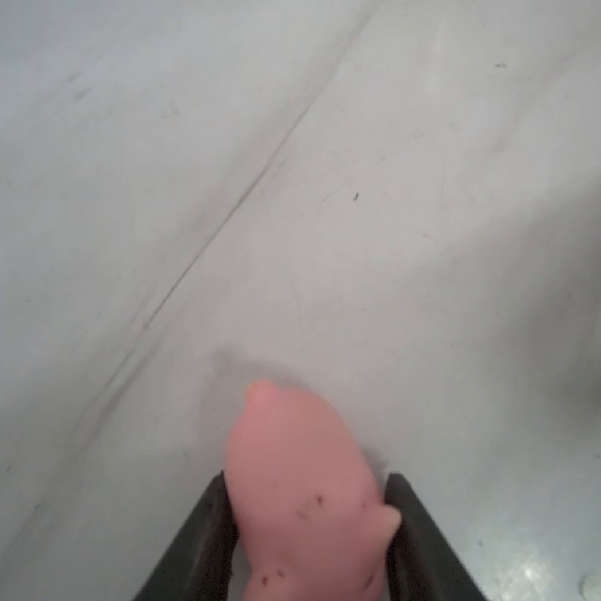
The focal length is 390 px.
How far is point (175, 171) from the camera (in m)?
0.12
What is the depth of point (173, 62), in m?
0.13
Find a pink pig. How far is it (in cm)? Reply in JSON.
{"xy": [317, 523], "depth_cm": 7.4}
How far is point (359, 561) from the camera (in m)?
0.07
